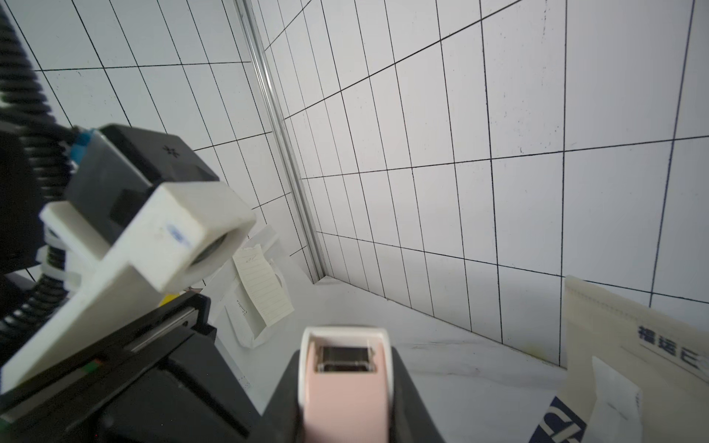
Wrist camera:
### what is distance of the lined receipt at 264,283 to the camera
The lined receipt at 264,283 sits about 16.6 inches away.

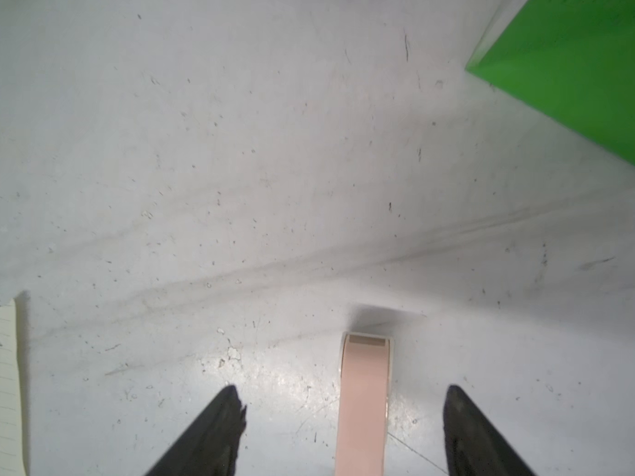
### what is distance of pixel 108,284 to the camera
Pixel 108,284 sits about 8.9 inches away.

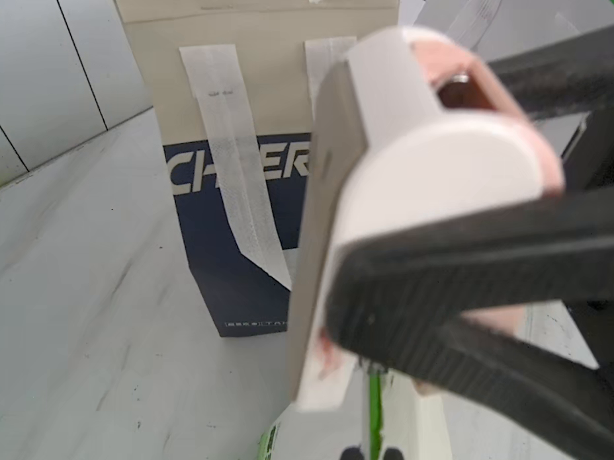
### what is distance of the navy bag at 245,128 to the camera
The navy bag at 245,128 sits about 9.3 inches away.

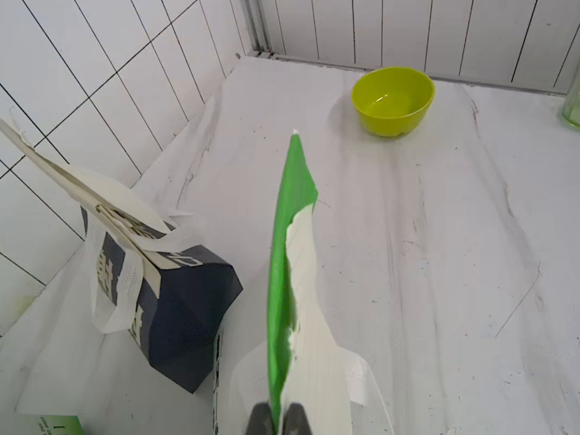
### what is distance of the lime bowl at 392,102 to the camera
The lime bowl at 392,102 sits about 22.0 inches away.

